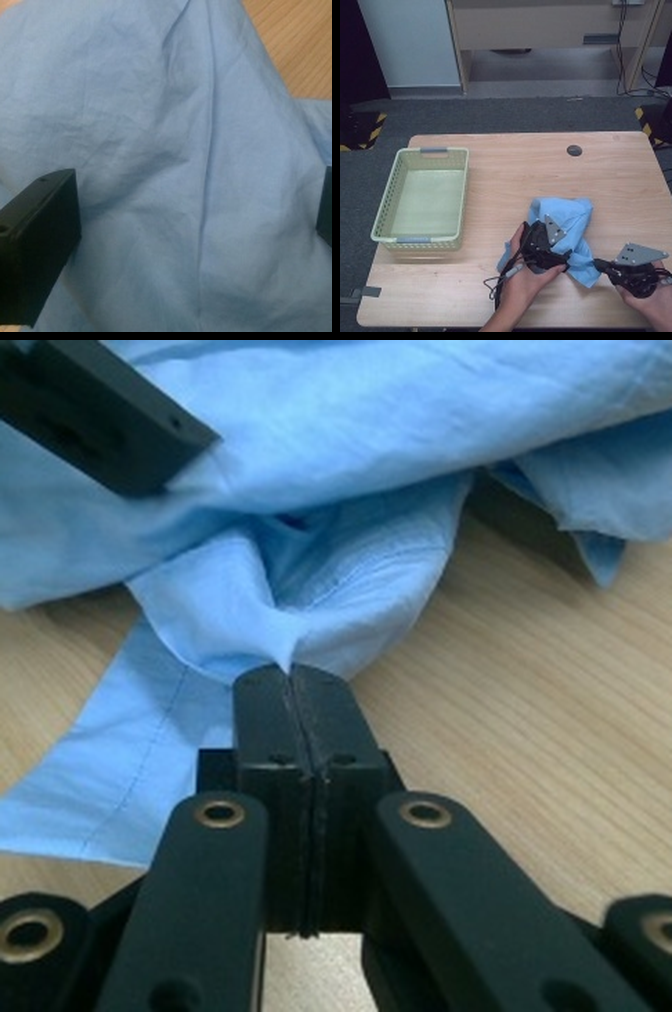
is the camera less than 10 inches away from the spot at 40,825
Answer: yes
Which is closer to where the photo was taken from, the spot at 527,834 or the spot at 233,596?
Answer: spot at 233,596
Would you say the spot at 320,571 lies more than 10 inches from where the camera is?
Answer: no
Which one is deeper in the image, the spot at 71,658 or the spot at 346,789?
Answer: spot at 71,658
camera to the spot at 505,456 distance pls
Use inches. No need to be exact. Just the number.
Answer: 6
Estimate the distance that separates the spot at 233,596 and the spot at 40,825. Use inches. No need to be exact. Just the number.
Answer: 3
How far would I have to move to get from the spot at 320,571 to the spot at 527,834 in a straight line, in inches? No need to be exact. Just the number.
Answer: 3
